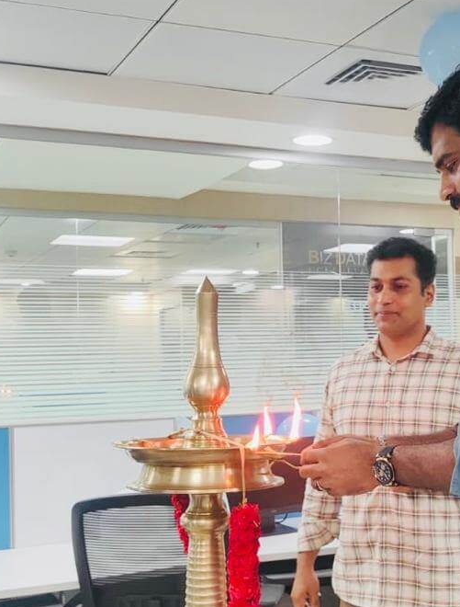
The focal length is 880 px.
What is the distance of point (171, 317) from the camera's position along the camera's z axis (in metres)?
4.02

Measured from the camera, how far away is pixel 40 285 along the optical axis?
3.75 m

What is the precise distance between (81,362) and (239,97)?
4.17 ft

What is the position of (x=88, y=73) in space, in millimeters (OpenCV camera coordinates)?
(-516, -841, 3447)

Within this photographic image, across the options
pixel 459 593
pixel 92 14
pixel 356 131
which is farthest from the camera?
pixel 356 131

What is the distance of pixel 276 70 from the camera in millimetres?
3394

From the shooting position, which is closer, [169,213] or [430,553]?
[430,553]

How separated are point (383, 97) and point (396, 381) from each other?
1988 mm

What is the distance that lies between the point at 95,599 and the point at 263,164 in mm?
2395

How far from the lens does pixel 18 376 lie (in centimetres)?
368

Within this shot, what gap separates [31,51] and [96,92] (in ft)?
1.03

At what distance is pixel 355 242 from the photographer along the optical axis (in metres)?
4.51

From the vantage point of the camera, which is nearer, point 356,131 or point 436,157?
point 436,157

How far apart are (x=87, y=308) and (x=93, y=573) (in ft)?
5.25

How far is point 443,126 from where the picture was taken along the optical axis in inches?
54.2

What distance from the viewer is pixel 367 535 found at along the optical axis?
1.96 meters

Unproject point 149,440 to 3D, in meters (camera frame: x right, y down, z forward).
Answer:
(-0.12, 0.21, 1.37)

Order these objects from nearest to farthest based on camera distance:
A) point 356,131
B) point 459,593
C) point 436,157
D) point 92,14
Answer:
point 436,157, point 459,593, point 92,14, point 356,131

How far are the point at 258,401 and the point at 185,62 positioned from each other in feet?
5.32

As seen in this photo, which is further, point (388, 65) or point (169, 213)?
point (169, 213)

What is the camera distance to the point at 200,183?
13.9 ft

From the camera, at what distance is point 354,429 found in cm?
205

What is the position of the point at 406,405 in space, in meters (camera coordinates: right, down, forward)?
(0.41, 0.23, 2.01)
